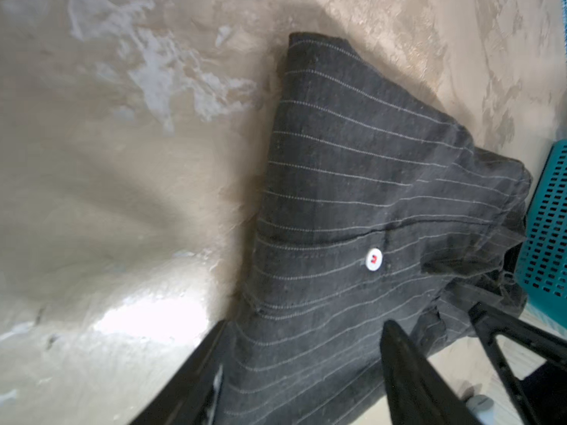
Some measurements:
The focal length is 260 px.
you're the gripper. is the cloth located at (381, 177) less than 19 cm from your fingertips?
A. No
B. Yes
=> B.
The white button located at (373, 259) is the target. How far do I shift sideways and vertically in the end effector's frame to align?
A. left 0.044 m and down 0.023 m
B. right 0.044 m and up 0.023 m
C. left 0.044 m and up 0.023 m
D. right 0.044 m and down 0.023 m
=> D.
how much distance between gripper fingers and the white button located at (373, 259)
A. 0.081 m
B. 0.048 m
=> A.
